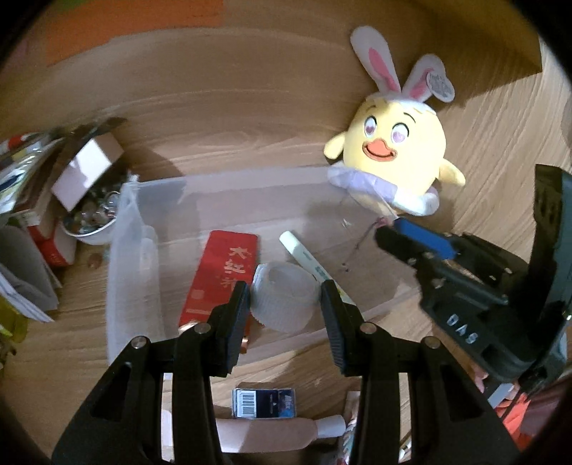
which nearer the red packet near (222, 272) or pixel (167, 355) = pixel (167, 355)
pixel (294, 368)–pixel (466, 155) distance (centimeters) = 35.9
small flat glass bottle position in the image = small flat glass bottle not visible
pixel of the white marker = (307, 258)
